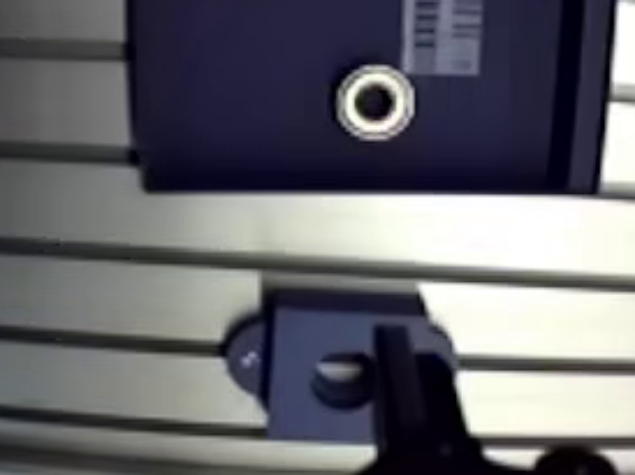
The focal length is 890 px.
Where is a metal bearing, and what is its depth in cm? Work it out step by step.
Pixel: (374, 103)
Edge pixels: (337, 103), (413, 103)
Size in the image = 413 − 337 = 76 px
Physical size ≈ 3.4 cm
Distance = focal length × physical size ÷ size in the image = 890 × 3.4 ÷ 76 = 39.8 cm
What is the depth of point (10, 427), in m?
0.470
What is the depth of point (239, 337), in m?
0.442
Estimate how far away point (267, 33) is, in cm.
39.0
